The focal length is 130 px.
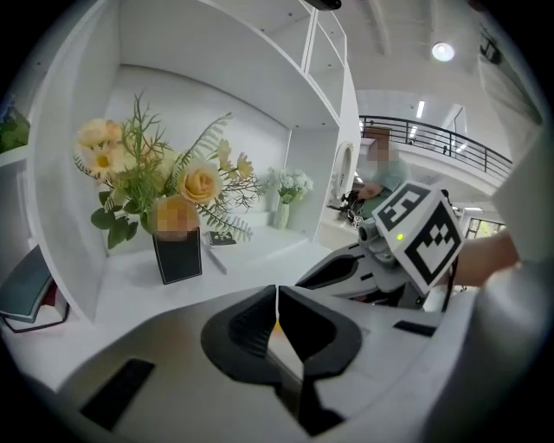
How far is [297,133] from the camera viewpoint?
554 millimetres

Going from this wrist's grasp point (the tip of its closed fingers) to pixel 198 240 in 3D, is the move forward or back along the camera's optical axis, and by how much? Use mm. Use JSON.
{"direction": "forward", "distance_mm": 129}

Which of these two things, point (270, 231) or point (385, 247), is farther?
point (270, 231)

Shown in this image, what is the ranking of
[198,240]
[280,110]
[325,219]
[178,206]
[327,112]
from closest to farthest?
[178,206], [198,240], [327,112], [280,110], [325,219]

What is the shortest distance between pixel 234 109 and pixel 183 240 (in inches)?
17.60

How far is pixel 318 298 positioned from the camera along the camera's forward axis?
0.08m

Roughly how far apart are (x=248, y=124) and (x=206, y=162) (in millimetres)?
445

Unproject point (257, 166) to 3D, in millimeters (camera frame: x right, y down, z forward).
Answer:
(-84, -232, 523)

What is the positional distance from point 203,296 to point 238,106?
0.57 m

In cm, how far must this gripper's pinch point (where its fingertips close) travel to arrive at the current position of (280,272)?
24.1

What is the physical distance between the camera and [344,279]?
12.7cm

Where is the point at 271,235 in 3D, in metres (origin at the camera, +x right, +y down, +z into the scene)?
(-0.025, 0.059, 0.533)

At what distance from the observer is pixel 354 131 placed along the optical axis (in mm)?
1435

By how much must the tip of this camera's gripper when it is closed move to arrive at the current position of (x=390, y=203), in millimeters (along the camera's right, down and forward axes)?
(117, -73, 7)

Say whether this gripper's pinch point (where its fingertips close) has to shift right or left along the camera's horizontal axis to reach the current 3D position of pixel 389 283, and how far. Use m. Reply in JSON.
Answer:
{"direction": "right", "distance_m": 0.086}

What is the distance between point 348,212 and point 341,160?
1.743 feet

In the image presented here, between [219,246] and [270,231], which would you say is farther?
[270,231]

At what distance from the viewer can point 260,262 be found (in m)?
0.36

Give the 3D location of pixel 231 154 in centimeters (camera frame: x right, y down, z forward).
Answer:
(-16.3, -23.8, 42.0)

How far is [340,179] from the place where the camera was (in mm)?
1395

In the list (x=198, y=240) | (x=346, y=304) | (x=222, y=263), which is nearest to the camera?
(x=346, y=304)

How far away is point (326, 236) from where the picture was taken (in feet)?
3.61

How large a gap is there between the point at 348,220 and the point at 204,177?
123.3 centimetres

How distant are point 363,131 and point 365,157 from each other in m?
0.91

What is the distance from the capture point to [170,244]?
0.20 meters

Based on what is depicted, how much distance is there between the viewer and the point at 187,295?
204 millimetres
